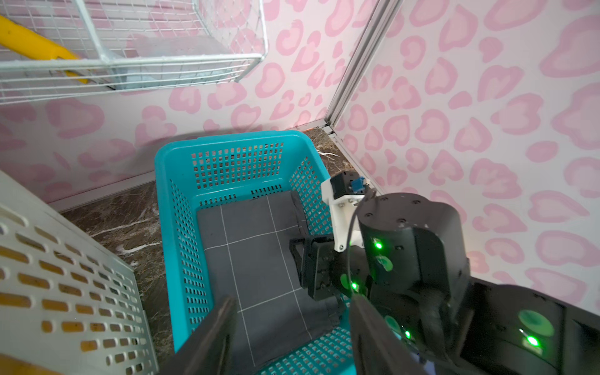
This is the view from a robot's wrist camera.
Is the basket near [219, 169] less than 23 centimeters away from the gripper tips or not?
No
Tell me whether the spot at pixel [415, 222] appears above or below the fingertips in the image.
Above
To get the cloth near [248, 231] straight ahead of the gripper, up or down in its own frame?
Down
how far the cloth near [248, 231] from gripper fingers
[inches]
12.0 inches
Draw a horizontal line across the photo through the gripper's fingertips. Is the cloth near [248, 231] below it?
No
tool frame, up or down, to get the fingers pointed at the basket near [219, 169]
Down
